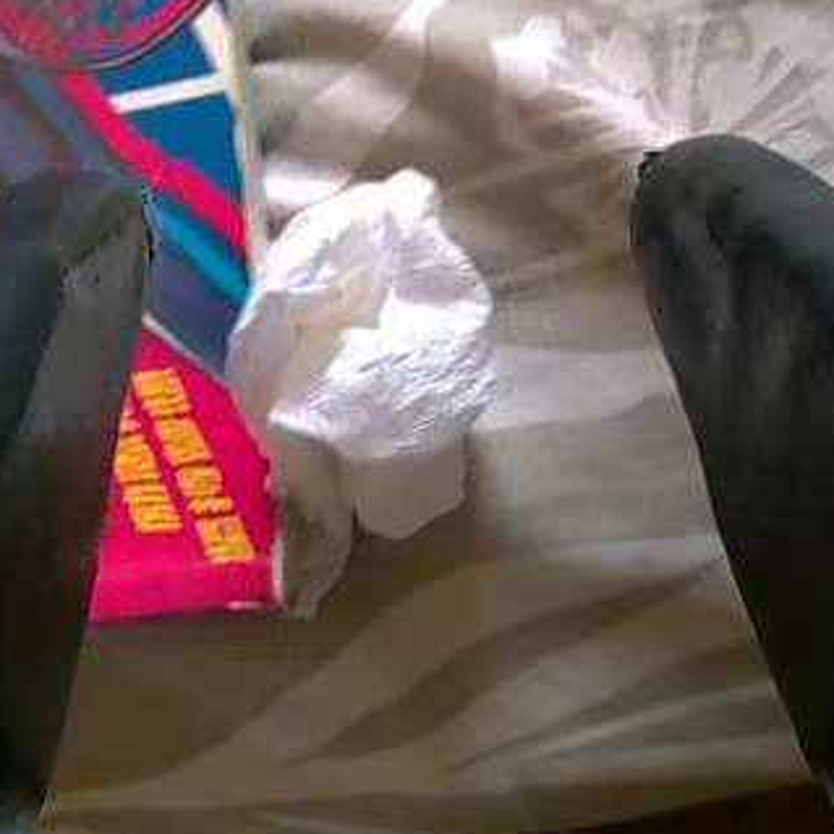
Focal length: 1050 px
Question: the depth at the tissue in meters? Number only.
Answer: 0.127

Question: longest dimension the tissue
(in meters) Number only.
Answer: 0.046

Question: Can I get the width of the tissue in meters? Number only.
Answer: 0.030

